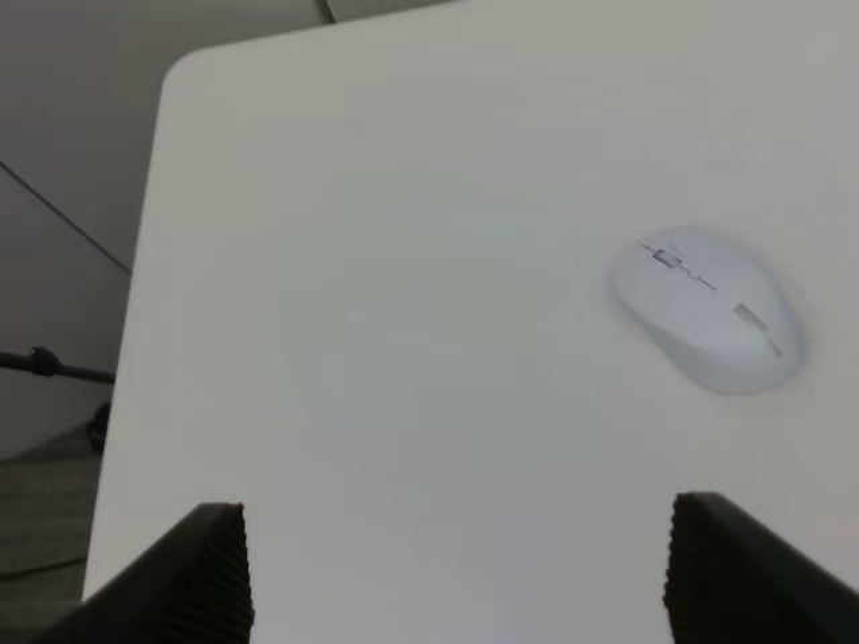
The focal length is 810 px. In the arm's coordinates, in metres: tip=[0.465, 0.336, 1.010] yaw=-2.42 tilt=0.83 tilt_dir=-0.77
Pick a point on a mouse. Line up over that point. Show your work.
Mouse: at (709, 309)
Where the gripper would land: (495, 641)
Error right in the image ≈ 0.109 m
Error up in the image ≈ 0.147 m
Image right, in the arm's axes = (cos(yaw), sin(yaw)) = (cos(-2.42), sin(-2.42)) = (-0.751, -0.661)
Image up, in the arm's axes = (-sin(yaw), cos(yaw)) = (0.661, -0.751)
Move = error right × image right + error up × image up = 0.109 × (-0.751, -0.661) + 0.147 × (0.661, -0.751) = (0.015, -0.182) m
Goal = tip + move = (0.465, 0.336) + (0.015, -0.182) = (0.480, 0.154) m
Distance to move = √(0.015² + (-0.182)²) = 0.183 m
Lined up already (within 0.02 m)? 0.183 ≥ 0.02, so no
